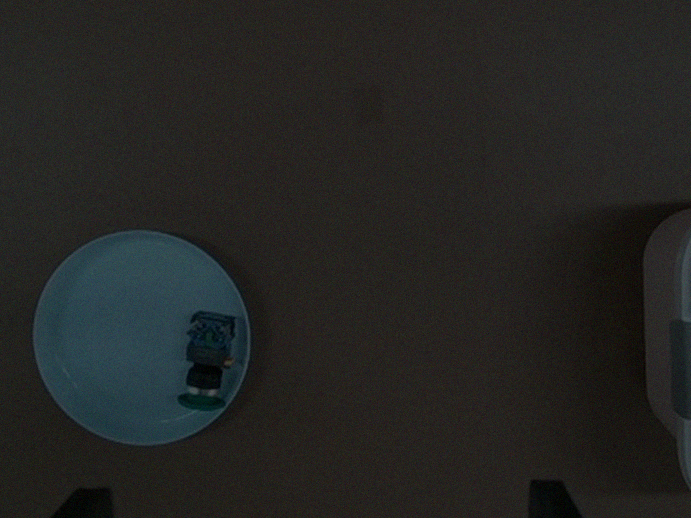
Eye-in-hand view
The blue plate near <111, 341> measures 18 cm across.
